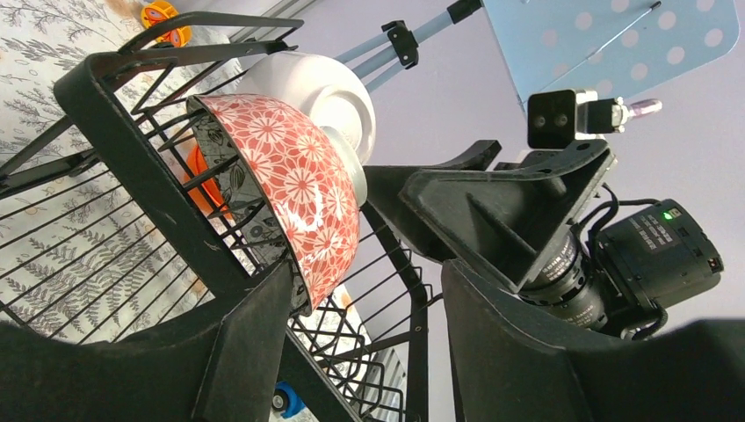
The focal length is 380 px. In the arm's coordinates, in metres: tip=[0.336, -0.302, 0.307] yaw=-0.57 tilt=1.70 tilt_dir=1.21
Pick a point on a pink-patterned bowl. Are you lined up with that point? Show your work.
Pink-patterned bowl: pixel (291, 170)
Going straight down, the gripper lands at: (325, 281)
Offset right in the picture ≈ -0.042 m
Offset up in the picture ≈ 0.014 m
Picture right, in the arm's axes = (cos(yaw), sin(yaw)) = (cos(-0.57), sin(-0.57)) = (0.842, -0.540)
Picture up, in the arm's axes = (-sin(yaw), cos(yaw)) = (0.540, 0.842)
Move = offset right * picture right + offset up * picture up = -0.042 * (0.842, -0.540) + 0.014 * (0.540, 0.842) = (-0.028, 0.034) m
Target = tip + move = (0.336, -0.302) + (-0.028, 0.034) = (0.308, -0.268) m
Distance to move = sqrt((-0.028)^2 + 0.034^2) = 0.044 m
Lined up (within 0.02 m)? 0.044 >= 0.02, so no
